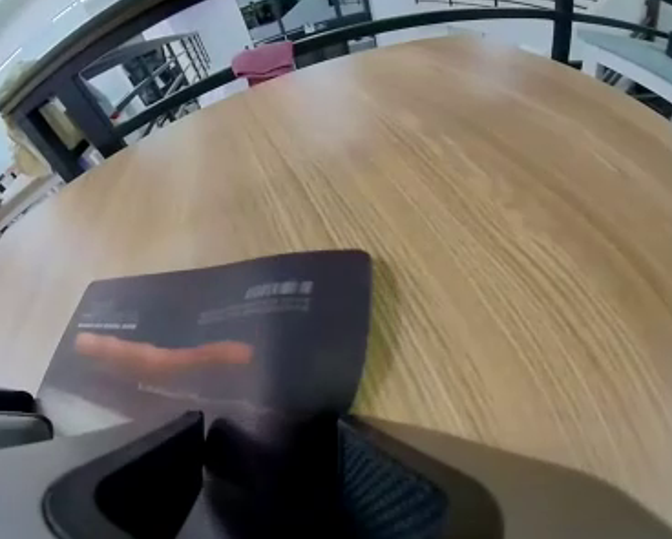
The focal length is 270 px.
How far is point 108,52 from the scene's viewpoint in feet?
1.143

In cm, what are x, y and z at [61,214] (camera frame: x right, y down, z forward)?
(-43.7, -9.8, 30.0)

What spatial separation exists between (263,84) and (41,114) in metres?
0.554

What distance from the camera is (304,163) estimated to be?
0.778 ft

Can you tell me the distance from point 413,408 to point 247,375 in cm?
7.4

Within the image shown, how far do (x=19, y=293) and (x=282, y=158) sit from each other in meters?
0.367

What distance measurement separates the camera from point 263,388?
11.3 cm

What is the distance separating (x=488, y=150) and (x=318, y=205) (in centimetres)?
15.0

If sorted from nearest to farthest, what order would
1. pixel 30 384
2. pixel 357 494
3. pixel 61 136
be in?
pixel 357 494, pixel 30 384, pixel 61 136

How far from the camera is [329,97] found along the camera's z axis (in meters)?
0.332

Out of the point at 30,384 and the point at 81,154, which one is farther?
the point at 81,154

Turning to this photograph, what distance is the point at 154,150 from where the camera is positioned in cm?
35.2

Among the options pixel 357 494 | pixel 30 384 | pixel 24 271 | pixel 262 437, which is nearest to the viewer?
pixel 357 494

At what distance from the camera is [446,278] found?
0.148 metres

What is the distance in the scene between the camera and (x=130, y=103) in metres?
0.937

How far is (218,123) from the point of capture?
1.167 ft

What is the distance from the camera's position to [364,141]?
24.6 centimetres

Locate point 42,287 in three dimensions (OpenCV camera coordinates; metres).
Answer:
(-0.319, 0.018, 0.193)

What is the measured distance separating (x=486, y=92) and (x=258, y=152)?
0.275 metres

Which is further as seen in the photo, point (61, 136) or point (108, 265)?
point (61, 136)

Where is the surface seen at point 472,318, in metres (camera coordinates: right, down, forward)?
(0.067, 0.023, 0.132)

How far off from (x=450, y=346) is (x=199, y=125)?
44.9 cm

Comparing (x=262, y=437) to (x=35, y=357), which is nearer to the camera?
(x=262, y=437)
